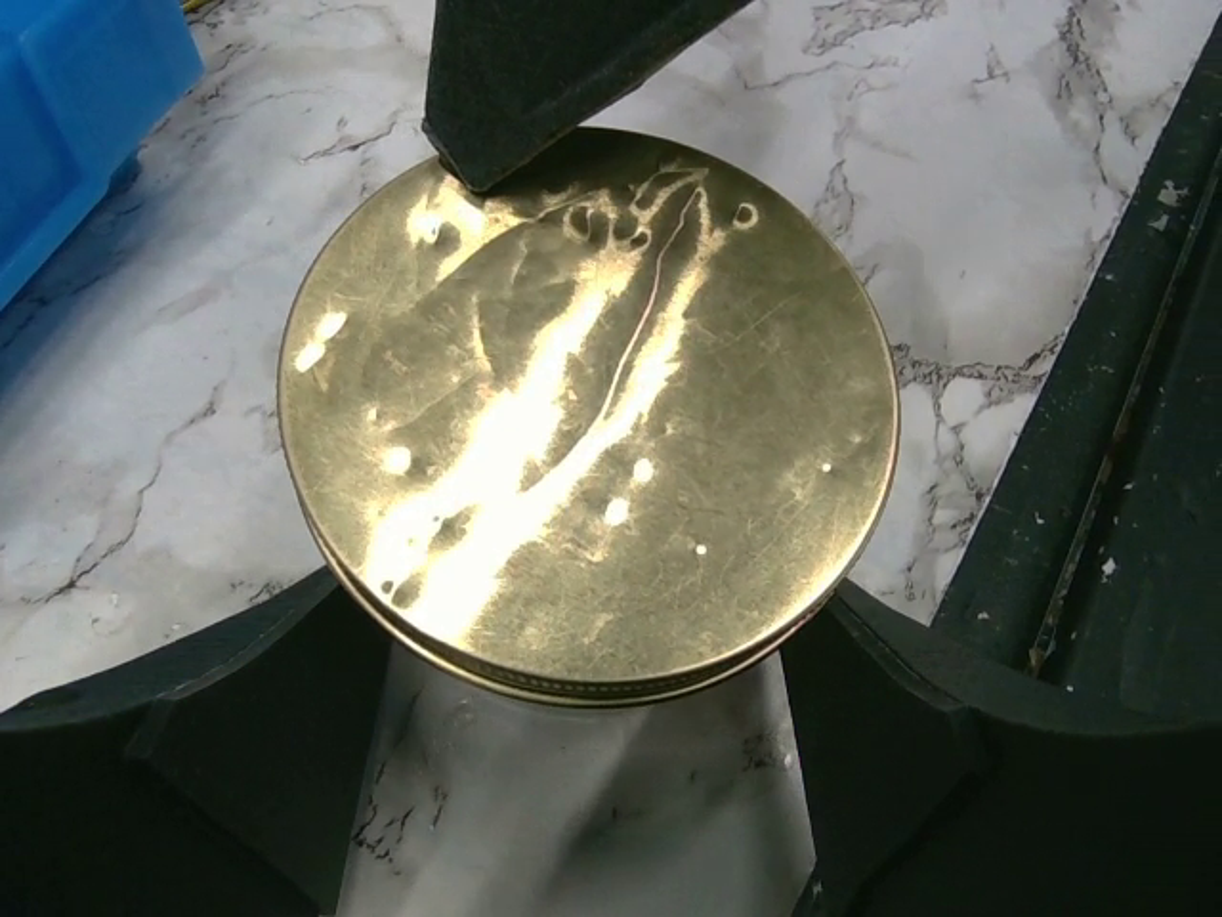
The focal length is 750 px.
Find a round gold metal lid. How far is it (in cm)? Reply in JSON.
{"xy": [592, 415], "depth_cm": 9.7}
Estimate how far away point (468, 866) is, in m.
0.132
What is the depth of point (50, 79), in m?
0.138
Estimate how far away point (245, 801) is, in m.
0.086
